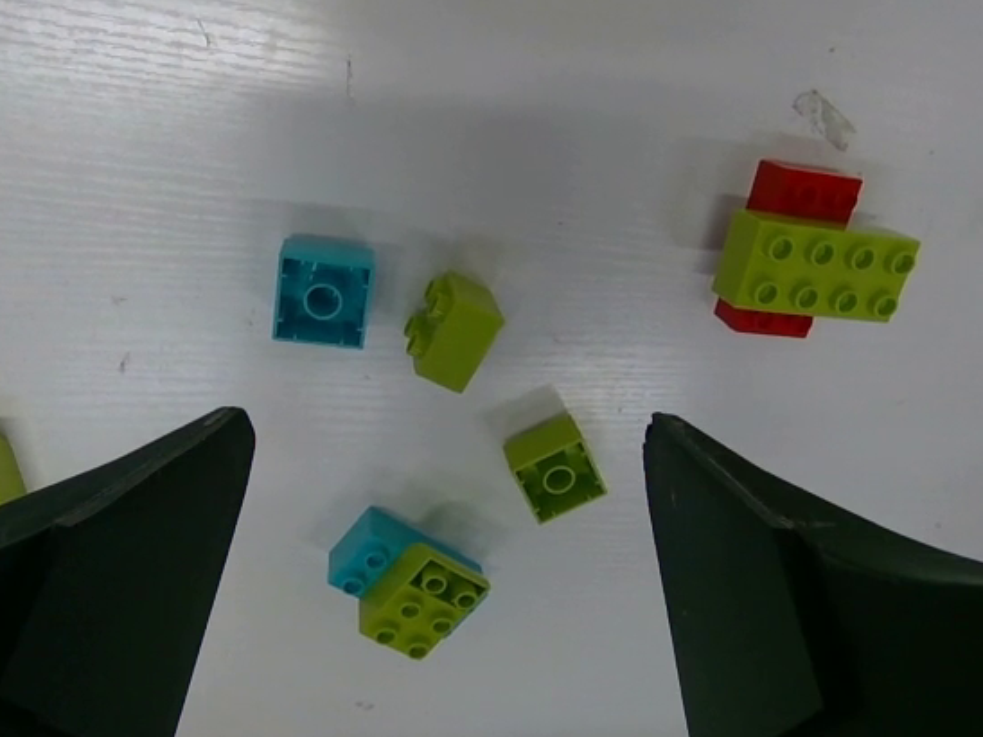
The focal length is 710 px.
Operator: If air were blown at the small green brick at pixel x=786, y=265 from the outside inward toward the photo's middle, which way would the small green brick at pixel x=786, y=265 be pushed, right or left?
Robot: left
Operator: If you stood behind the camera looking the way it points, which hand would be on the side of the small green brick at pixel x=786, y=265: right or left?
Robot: right
